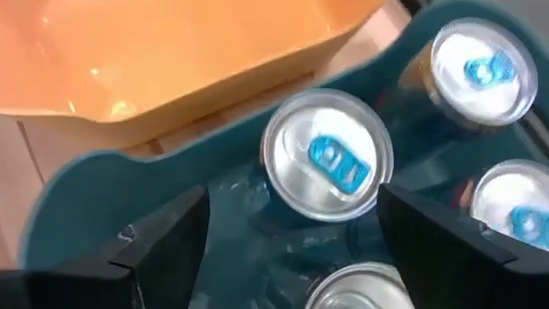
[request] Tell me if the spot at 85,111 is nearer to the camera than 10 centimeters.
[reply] no
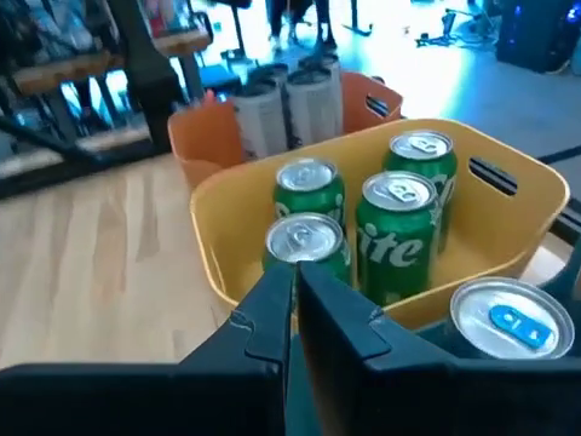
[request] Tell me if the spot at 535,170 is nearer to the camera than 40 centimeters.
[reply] yes
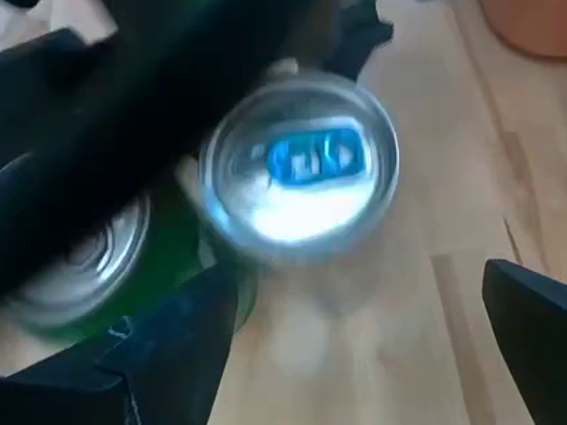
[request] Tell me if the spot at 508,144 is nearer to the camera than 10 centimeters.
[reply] no
